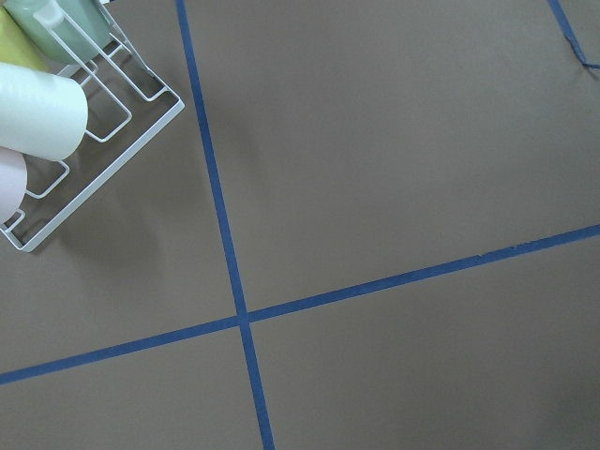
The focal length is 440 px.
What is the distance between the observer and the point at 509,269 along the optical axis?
410 mm

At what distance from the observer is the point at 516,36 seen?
0.46 meters

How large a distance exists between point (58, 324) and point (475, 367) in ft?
1.32

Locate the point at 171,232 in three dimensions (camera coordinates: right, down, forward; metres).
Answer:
(-0.132, 0.005, 0.444)

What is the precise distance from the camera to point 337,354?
405 millimetres

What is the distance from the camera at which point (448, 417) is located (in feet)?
1.27

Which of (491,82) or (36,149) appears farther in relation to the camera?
(491,82)

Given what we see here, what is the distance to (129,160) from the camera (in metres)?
0.47

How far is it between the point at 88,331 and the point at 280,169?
9.83 inches

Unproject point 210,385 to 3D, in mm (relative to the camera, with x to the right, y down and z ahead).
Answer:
(-84, 148, 408)

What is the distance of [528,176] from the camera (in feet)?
1.41

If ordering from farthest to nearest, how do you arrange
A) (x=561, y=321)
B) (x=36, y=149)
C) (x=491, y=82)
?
1. (x=491, y=82)
2. (x=561, y=321)
3. (x=36, y=149)

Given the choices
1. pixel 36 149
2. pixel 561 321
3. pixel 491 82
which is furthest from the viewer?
pixel 491 82

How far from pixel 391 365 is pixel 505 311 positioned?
11.7 cm

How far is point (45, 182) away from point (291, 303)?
0.29 m

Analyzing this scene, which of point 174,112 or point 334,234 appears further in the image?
point 174,112

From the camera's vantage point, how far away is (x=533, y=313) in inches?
15.73

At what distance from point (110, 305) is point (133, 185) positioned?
125 mm

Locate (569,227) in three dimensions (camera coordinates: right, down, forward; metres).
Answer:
(0.256, 0.000, 0.415)

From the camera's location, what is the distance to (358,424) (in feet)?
1.28

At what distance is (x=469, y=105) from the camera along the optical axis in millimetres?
450

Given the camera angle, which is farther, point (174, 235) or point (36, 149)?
point (174, 235)

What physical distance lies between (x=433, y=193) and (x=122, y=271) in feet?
1.05
